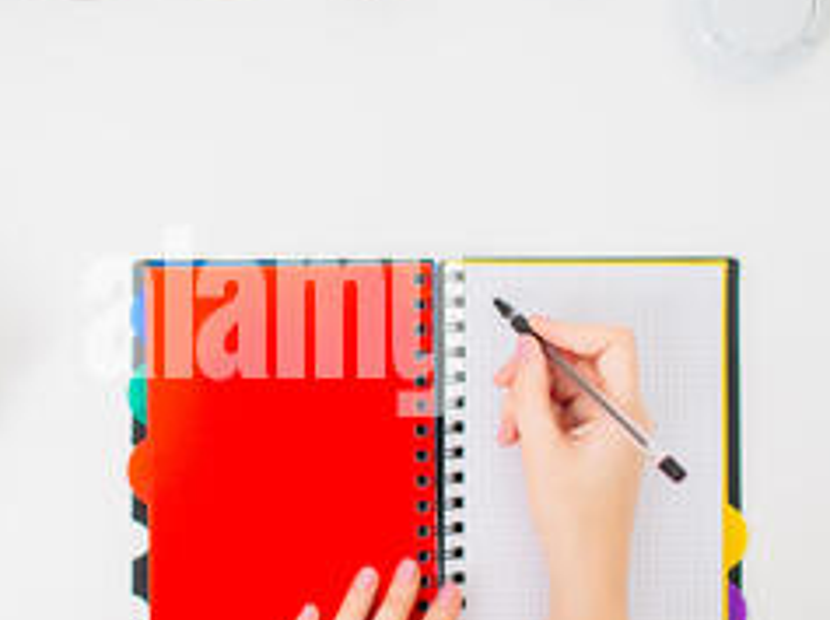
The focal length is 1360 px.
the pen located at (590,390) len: 13 centimetres
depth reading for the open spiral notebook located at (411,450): 70 centimetres
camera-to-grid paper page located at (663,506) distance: 70 centimetres
